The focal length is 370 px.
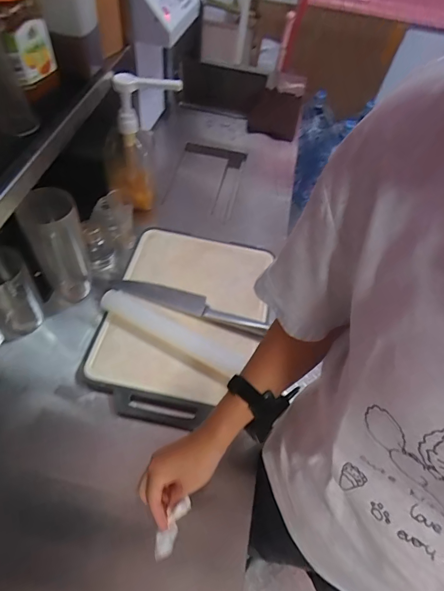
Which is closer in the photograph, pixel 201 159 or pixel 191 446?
pixel 191 446

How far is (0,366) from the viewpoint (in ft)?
2.186

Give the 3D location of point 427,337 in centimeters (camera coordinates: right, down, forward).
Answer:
(12.6, 2.6, 22.8)

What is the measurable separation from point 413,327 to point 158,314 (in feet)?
1.696

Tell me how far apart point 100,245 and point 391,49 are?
174.9 centimetres

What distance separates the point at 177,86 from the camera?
2.308 feet

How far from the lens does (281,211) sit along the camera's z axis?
0.920m

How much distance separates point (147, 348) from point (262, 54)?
4.879 ft

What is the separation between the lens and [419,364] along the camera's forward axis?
235mm

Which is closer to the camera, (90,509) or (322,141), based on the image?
(90,509)

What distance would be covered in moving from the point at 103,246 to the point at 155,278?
0.133 meters

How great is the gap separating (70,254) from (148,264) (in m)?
0.160

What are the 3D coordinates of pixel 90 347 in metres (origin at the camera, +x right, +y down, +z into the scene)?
(-0.234, 0.093, 0.664)

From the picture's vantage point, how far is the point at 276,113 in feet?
3.864

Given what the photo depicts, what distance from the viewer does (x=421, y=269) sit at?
0.222 metres

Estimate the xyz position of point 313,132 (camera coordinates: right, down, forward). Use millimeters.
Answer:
(448, -804, 1832)

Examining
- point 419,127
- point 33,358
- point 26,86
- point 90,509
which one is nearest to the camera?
point 419,127

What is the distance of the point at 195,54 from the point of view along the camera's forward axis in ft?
4.289

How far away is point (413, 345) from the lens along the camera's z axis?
0.237m

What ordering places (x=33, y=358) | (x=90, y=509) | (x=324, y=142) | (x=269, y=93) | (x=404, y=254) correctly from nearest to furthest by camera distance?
(x=404, y=254)
(x=33, y=358)
(x=90, y=509)
(x=269, y=93)
(x=324, y=142)

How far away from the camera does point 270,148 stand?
1.107 metres

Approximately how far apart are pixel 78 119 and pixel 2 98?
0.450 feet

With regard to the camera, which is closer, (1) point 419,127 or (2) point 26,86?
(1) point 419,127
